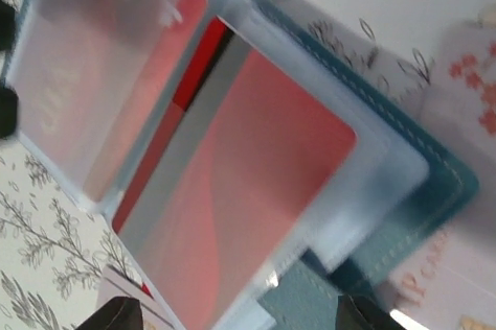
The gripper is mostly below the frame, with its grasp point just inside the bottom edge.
* **the sleeves at pixel column 208, row 146 in-plane gripper correction (metres; use signs: + is left and down):** 0.011, -0.020
* **forward gap from fingertips along the tool axis to the sleeves at pixel column 208, row 146 (metres):** 0.047
